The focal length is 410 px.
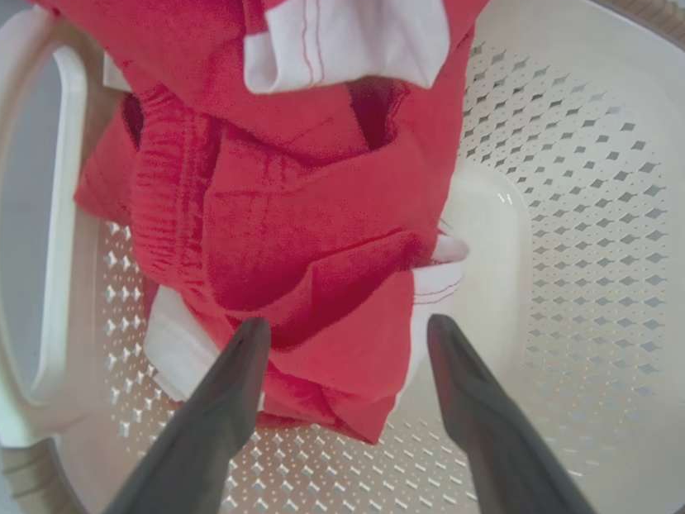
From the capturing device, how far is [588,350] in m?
0.221

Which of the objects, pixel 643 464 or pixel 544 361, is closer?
pixel 643 464

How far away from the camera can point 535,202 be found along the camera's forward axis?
10.55 inches

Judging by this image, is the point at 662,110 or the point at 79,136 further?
the point at 662,110

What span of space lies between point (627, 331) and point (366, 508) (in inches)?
6.43

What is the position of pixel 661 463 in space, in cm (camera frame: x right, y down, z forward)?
(14.4, 9.3, 16.7)

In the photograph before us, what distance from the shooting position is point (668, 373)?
18.5 centimetres

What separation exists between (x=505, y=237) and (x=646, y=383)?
128mm

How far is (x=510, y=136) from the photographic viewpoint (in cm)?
25.7

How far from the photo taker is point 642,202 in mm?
209

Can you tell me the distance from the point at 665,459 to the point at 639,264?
9.6cm

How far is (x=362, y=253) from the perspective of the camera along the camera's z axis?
0.125 m

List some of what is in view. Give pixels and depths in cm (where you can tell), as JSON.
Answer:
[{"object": "basket", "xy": [646, 222], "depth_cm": 20.6}, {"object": "clothes", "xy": [283, 222]}]

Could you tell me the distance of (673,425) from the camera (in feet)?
0.571

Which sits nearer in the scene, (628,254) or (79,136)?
(79,136)

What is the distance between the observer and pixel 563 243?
24.9 cm

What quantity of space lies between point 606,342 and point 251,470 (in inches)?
7.82

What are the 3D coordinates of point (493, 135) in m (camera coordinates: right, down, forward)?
(0.097, -0.077, 0.263)
